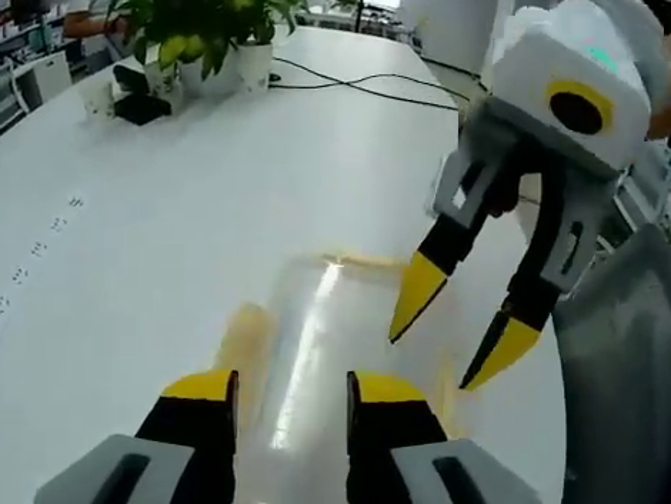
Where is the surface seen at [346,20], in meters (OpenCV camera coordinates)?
(0.219, -2.577, 2.668)

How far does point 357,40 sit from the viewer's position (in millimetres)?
1179

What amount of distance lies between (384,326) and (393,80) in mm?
737

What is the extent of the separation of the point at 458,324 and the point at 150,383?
0.267 meters

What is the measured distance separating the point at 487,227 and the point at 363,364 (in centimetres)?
25.3

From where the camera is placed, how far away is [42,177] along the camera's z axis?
297mm

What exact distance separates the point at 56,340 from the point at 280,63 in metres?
0.834

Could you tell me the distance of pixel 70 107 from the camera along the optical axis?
0.468 meters

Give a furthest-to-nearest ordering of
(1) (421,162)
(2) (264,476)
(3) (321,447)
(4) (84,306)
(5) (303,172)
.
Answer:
1. (1) (421,162)
2. (5) (303,172)
3. (4) (84,306)
4. (3) (321,447)
5. (2) (264,476)

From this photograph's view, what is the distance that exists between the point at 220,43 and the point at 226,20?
46 millimetres

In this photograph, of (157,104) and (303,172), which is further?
(157,104)

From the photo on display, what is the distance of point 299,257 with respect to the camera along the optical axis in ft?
0.936

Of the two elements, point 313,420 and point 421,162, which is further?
point 421,162

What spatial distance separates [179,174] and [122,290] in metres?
0.181

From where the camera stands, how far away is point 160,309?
8.80 inches

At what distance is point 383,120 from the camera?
1.735ft

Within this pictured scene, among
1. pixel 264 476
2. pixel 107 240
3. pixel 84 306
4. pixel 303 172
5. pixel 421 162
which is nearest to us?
pixel 264 476

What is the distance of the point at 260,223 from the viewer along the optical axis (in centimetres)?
30.7

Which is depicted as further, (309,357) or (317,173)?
(317,173)

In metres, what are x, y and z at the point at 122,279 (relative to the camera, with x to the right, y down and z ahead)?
(-0.199, 0.029, 0.232)

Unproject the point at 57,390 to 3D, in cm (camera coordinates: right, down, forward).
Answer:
(-22.0, 12.2, 14.7)

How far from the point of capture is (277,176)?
1.194 feet

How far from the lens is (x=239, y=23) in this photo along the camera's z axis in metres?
0.403
